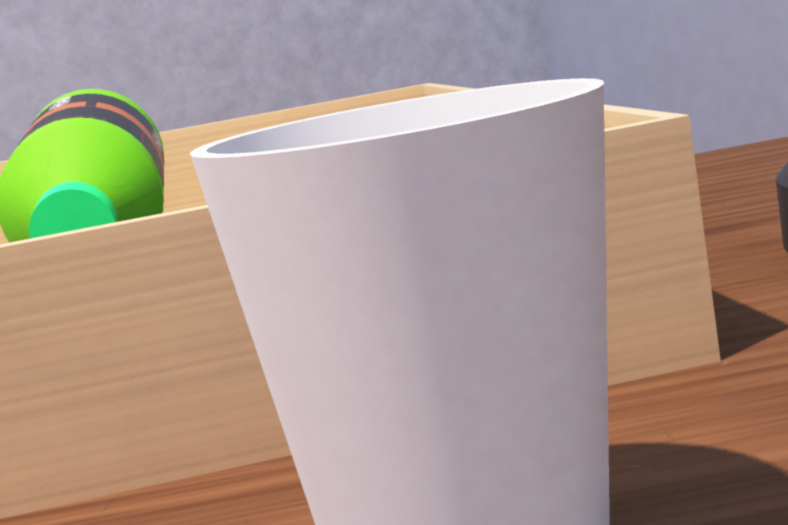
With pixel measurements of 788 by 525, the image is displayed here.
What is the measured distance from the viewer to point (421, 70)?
412.5 centimetres

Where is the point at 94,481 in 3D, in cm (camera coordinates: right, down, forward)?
(-8.4, 6.2, 35.9)

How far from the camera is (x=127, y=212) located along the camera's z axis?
474 millimetres

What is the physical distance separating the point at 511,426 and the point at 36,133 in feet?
1.008

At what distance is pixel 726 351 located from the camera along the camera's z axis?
0.392 m

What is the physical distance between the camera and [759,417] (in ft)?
1.088

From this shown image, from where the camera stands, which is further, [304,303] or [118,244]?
[118,244]

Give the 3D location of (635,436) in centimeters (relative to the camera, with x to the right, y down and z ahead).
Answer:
(6.3, 4.6, 33.4)

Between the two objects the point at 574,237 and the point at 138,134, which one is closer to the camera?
the point at 574,237

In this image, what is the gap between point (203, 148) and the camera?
25.4 cm

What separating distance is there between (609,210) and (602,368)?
130 millimetres

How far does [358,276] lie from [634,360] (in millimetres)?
178

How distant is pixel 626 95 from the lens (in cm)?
402.5

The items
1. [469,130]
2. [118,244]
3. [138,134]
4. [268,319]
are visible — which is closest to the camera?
[469,130]

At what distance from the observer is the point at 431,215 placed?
0.217 m

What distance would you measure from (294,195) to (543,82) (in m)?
0.077

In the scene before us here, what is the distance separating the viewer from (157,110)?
3715 millimetres

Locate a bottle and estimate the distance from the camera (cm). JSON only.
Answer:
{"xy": [83, 167], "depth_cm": 46.7}
